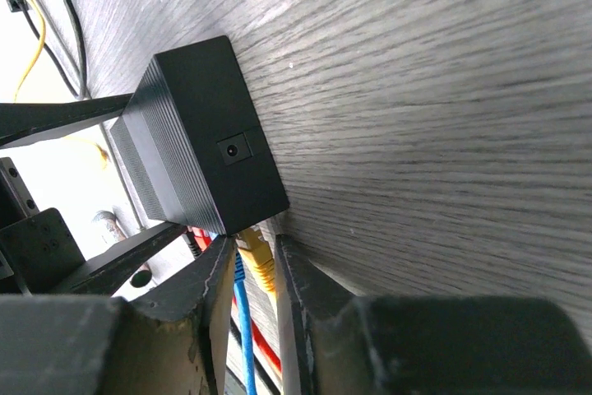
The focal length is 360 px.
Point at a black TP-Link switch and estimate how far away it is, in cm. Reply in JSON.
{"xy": [188, 135], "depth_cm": 11.9}
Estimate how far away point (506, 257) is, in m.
0.072
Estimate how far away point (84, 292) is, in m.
0.168
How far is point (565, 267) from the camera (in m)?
0.064
